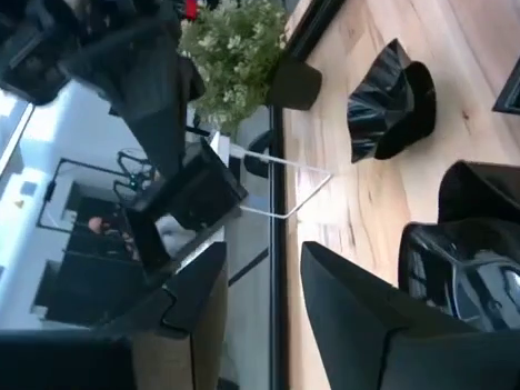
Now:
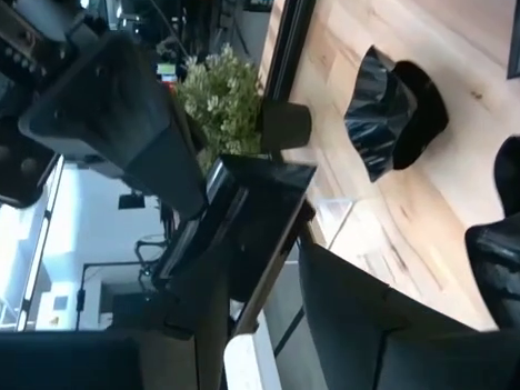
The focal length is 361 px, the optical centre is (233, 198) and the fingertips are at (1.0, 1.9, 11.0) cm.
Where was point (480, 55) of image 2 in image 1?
[482, 79]
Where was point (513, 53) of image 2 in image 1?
[507, 88]
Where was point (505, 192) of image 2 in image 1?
[444, 203]
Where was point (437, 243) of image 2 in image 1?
[385, 229]
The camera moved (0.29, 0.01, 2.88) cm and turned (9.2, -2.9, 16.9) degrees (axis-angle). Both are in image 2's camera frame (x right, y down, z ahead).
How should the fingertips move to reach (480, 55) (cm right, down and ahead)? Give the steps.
Same point in image 1: (482, 79)
Lens distortion: small
With the camera's turn undone = (482, 79) rotated by (-9.2, 2.9, -16.9) degrees = (458, 70)
Disparity in x = 458 - 480 = -22 px
Pixels from centre = 458 - 233 = 225 px
Depth = (focal length × move right - pixels from centre × move ahead) / disparity = (361 × 0.29 - 225 × 2.88) / (-22) = (104.69 - 648) / (-22) = -543.31 / (-22) = 24.7 cm
Right of the camera ≈ 17.1 cm
Down from the camera ≈ -10.0 cm
From the fingertips = (right, down, depth) - fingertips = (17.1, -10.0, 24.7) - (1.0, 1.9, 11.0) = (16.1, -11.9, 13.7) cm
Would closing now pinch that exact spot? no
